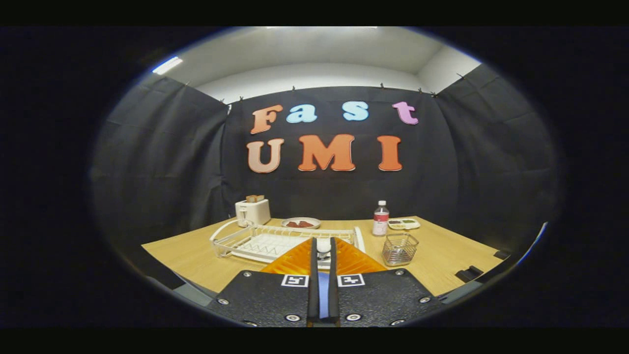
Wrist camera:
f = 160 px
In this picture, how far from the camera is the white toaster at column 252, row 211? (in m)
0.722

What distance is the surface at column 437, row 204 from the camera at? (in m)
0.818

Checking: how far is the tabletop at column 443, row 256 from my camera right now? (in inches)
13.6

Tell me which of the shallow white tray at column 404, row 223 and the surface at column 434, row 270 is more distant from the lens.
shallow white tray at column 404, row 223

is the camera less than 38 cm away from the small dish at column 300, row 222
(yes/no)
No.

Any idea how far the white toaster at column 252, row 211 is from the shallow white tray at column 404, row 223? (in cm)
75.8

